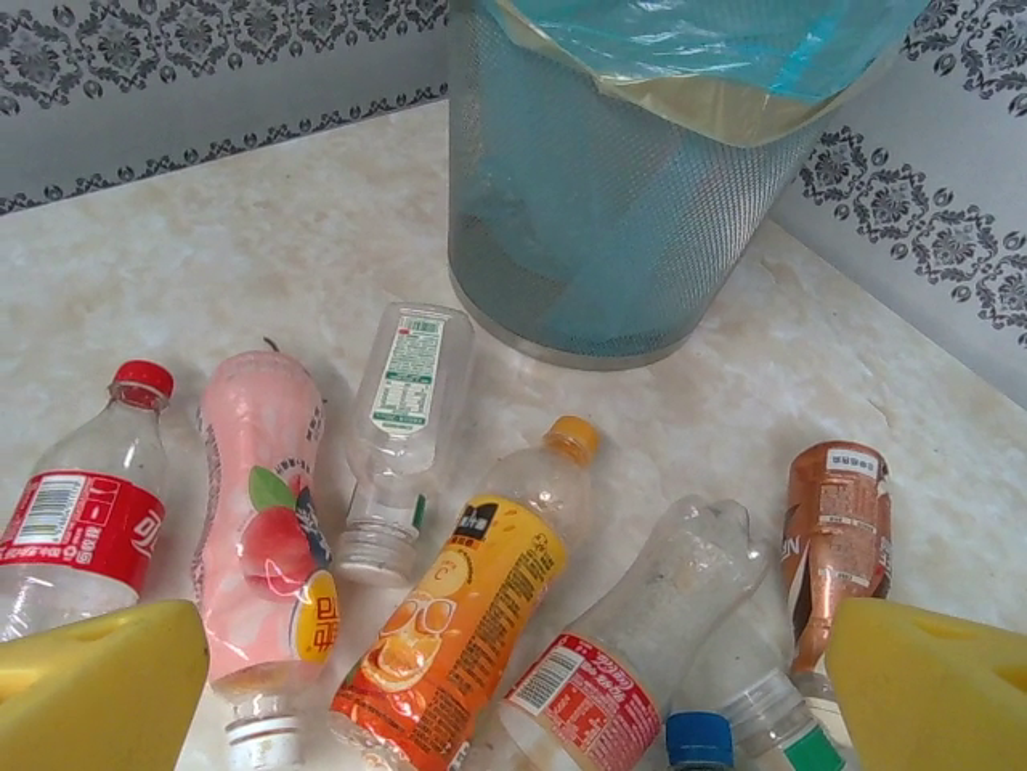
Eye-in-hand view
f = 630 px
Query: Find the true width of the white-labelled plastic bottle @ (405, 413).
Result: My estimate is 5.7 centimeters.
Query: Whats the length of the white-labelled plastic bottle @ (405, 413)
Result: That's around 16.4 centimeters.
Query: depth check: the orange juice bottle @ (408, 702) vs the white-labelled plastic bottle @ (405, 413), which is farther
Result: The white-labelled plastic bottle sits farther back.
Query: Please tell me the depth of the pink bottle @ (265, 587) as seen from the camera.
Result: Depth: 27.3 centimeters.
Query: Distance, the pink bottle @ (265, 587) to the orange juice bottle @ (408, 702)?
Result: It's about 7.9 centimeters.
